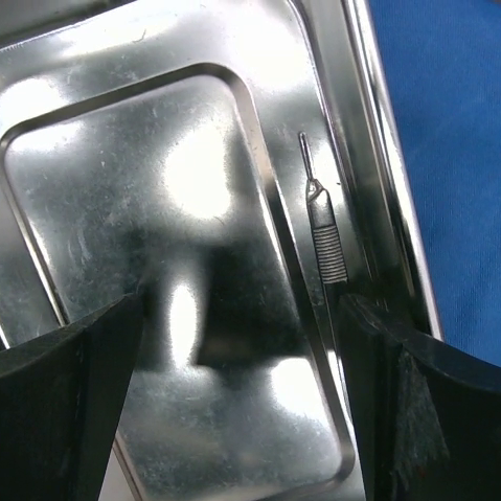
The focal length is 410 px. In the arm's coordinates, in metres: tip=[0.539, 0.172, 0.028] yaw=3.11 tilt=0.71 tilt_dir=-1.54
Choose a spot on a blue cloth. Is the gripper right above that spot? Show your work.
Blue cloth: pixel (492, 86)
Spot straight below the gripper: (239, 297)
Offset right in the picture ~ 0.085 m
Offset up in the picture ~ 0.075 m
Picture right, in the arm's axes = (cos(yaw), sin(yaw)) = (cos(3.11), sin(3.11)) = (-1.000, 0.032)
Picture up, in the arm's axes = (-sin(yaw), cos(yaw)) = (-0.032, -1.000)
Move = offset right * picture right + offset up * picture up = 0.085 * (-1.000, 0.032) + 0.075 * (-0.032, -1.000) = (-0.087, -0.072) m
Target = tip + move = (0.539, 0.172) + (-0.087, -0.072) = (0.452, 0.100) m
Length of the move = sqrt((-0.087)**2 + (-0.072)**2) = 0.113 m
Lined up (within 0.02 m)? 0.113 >= 0.02, so no
